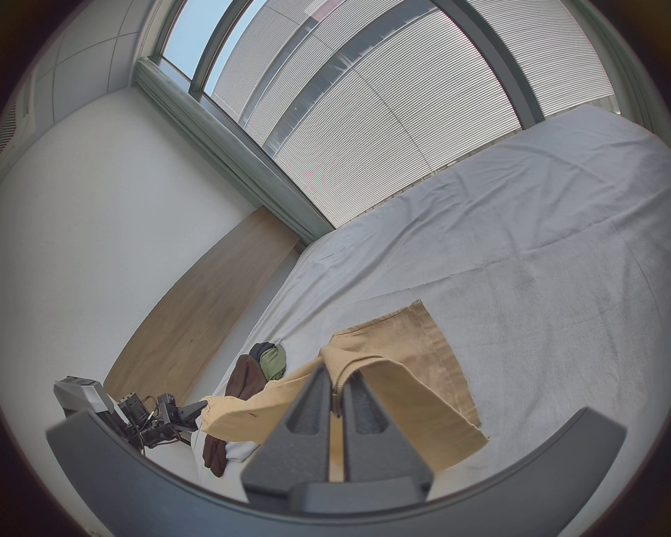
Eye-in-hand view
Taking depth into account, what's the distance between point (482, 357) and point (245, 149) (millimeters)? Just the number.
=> 1427
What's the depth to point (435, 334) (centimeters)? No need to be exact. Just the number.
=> 26
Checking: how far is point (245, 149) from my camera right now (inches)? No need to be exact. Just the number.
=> 38
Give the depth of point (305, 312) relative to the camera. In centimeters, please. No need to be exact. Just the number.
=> 64
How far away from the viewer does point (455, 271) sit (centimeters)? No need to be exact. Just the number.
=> 32
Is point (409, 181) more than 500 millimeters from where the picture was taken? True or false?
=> True.
